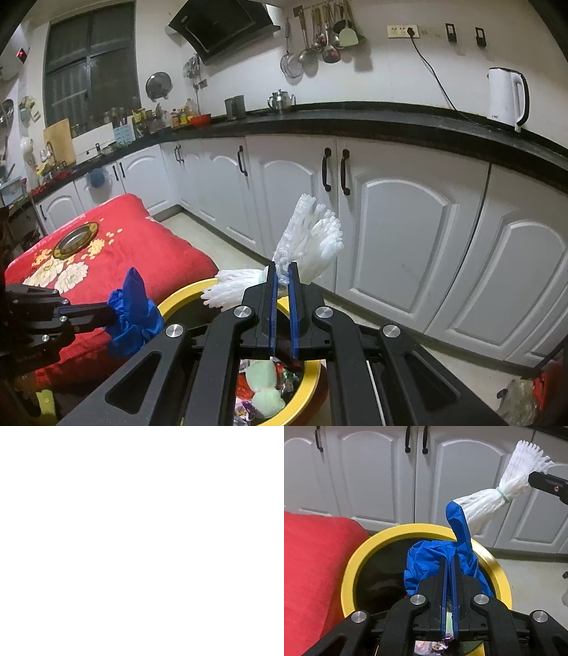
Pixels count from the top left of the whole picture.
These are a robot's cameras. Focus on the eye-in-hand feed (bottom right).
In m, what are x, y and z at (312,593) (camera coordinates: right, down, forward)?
(-0.150, 0.073, 0.208)

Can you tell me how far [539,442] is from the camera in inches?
18.95

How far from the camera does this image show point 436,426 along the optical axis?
520mm

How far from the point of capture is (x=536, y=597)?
795mm

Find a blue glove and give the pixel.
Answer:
(434, 565)

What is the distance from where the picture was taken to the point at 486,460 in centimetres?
57.8

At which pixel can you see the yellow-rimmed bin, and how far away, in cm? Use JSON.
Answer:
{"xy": [350, 571], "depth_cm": 27.3}

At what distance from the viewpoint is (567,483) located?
0.415ft

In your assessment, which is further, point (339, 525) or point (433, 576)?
point (339, 525)

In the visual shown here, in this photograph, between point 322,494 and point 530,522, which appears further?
point 322,494

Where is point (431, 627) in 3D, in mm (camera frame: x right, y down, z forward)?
(1, 34, 67)

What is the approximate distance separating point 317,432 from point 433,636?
31.99 inches

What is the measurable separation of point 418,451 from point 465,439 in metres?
0.17

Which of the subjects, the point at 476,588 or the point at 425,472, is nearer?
the point at 476,588

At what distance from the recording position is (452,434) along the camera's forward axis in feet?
1.75

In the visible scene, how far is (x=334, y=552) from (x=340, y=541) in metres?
0.03

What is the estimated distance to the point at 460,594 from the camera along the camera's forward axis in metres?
0.08

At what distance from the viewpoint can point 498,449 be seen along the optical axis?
0.54m

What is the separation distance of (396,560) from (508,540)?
0.65 metres
